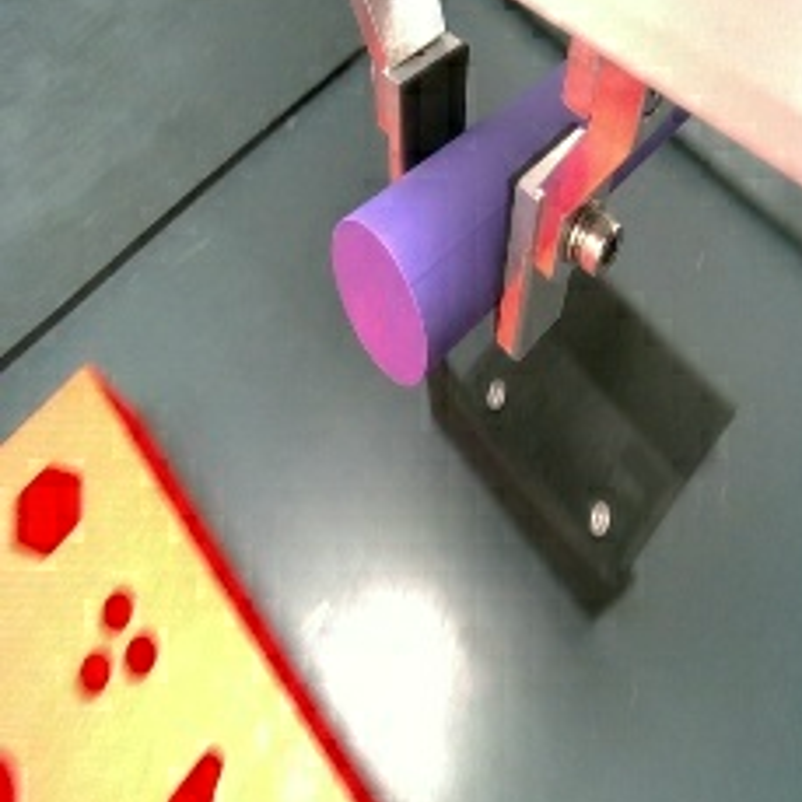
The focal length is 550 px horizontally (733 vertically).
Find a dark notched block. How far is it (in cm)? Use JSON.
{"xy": [604, 408], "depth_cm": 31.1}
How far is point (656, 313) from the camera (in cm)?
33.8
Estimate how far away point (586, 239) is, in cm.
12.0
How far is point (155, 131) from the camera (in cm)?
36.2
